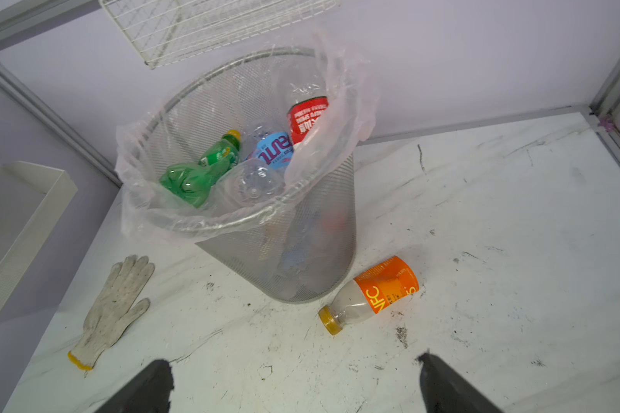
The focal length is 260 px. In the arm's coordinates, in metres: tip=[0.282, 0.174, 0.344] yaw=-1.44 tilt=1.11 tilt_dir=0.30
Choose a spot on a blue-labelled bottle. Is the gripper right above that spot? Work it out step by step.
Blue-labelled bottle: at (272, 151)
Spot straight below the gripper: (370, 404)
Gap right in the image ≈ -0.060 m
Gap up in the image ≈ 0.250 m
Image right, in the arm's axes = (cos(yaw), sin(yaw)) = (cos(-1.44), sin(-1.44)) = (0.130, -0.991)
Image up, in the arm's axes = (-sin(yaw), cos(yaw)) = (0.991, 0.130)
Move = gap right × image right + gap up × image up = -0.060 × (0.130, -0.991) + 0.250 × (0.991, 0.130) = (0.240, 0.092) m
New position = tip + move = (0.282, 0.174) + (0.240, 0.092) = (0.522, 0.266) m
Distance to move = √(0.240² + 0.092²) = 0.257 m
Lined up (within 0.02 m)? 0.257 ≥ 0.02, so no
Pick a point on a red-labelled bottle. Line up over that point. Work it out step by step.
Red-labelled bottle: at (307, 116)
Spot straight below the gripper: (370, 404)
Gap right in the image ≈ -0.004 m
Gap up in the image ≈ 0.250 m
Image right, in the arm's axes = (cos(yaw), sin(yaw)) = (cos(-1.44), sin(-1.44)) = (0.130, -0.991)
Image up, in the arm's axes = (-sin(yaw), cos(yaw)) = (0.991, 0.130)
Move = gap right × image right + gap up × image up = -0.004 × (0.130, -0.991) + 0.250 × (0.991, 0.130) = (0.247, 0.036) m
New position = tip + move = (0.282, 0.174) + (0.247, 0.036) = (0.529, 0.210) m
Distance to move = √(0.247² + 0.036²) = 0.250 m
Lined up already (within 0.02 m)? 0.250 ≥ 0.02, so no
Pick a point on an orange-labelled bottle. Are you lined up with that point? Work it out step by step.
Orange-labelled bottle: at (371, 293)
Spot straight below the gripper: (370, 404)
Gap right in the image ≈ 0.028 m
Gap up in the image ≈ 0.120 m
Image right, in the arm's axes = (cos(yaw), sin(yaw)) = (cos(-1.44), sin(-1.44)) = (0.130, -0.991)
Image up, in the arm's axes = (-sin(yaw), cos(yaw)) = (0.991, 0.130)
Move = gap right × image right + gap up × image up = 0.028 × (0.130, -0.991) + 0.120 × (0.991, 0.130) = (0.123, -0.012) m
New position = tip + move = (0.282, 0.174) + (0.123, -0.012) = (0.405, 0.162) m
Distance to move = √(0.123² + (-0.012)²) = 0.124 m
Lined up (within 0.02 m)? 0.124 ≥ 0.02, so no
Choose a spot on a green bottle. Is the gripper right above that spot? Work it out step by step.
Green bottle: at (220, 153)
Spot straight below the gripper: (370, 404)
Gap right in the image ≈ -0.135 m
Gap up in the image ≈ 0.265 m
Image right, in the arm's axes = (cos(yaw), sin(yaw)) = (cos(-1.44), sin(-1.44)) = (0.130, -0.991)
Image up, in the arm's axes = (-sin(yaw), cos(yaw)) = (0.991, 0.130)
Move = gap right × image right + gap up × image up = -0.135 × (0.130, -0.991) + 0.265 × (0.991, 0.130) = (0.245, 0.168) m
New position = tip + move = (0.282, 0.174) + (0.245, 0.168) = (0.527, 0.342) m
Distance to move = √(0.245² + 0.168²) = 0.297 m
Lined up (within 0.02 m)? 0.297 ≥ 0.02, so no
